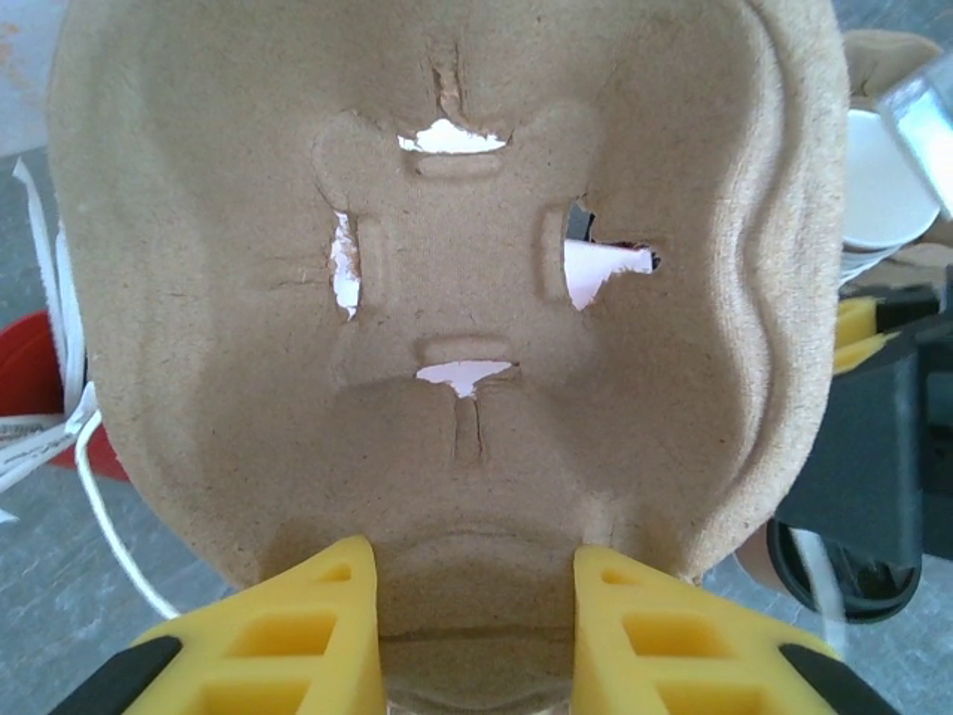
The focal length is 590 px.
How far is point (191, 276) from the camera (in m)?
0.088
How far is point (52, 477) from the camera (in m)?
0.441
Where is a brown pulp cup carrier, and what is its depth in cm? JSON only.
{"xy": [448, 268], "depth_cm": 11.3}
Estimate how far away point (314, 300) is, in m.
0.107
